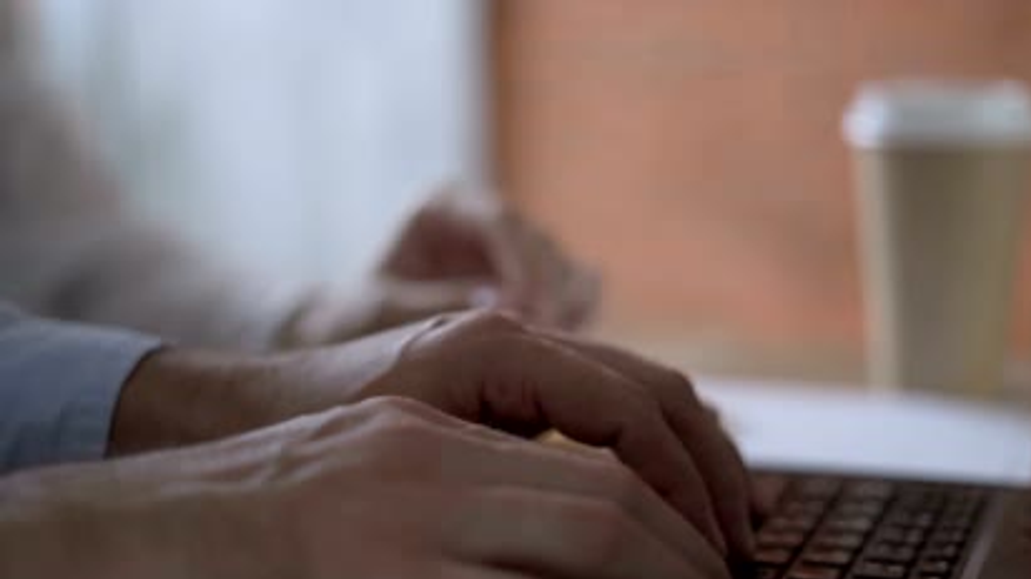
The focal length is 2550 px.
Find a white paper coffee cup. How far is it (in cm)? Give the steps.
Position in the image: (941, 224)
Edge pixels: (934, 389), (946, 81)
Size in the image = √((946 − 934)² + (389 − 81)²) = 308 px
Physical size ≈ 13.5 cm
Distance from the camera = focal length × physical size / size in the image = 2550 × 13.5 / 308 = 111.8 cm
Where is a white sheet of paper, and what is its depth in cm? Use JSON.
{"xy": [879, 432], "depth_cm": 106.0}
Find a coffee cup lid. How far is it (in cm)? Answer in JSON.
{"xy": [944, 114], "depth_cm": 115.8}
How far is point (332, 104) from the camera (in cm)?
151.6
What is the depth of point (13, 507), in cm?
69.3
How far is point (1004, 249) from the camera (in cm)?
111.7
